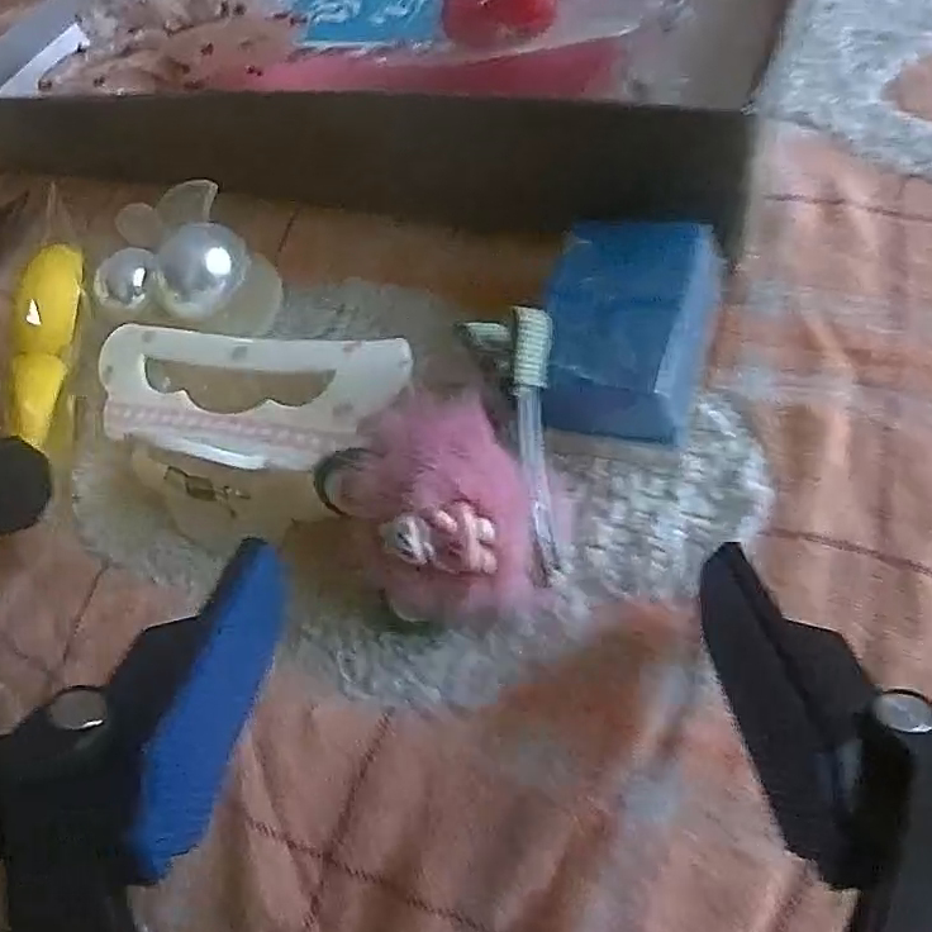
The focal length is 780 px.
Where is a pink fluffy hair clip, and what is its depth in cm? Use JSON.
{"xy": [437, 503], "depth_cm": 11.5}
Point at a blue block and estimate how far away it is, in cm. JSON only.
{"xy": [635, 291], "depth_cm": 13.9}
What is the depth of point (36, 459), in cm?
12.7
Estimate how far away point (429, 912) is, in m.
0.106
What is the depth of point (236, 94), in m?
0.170
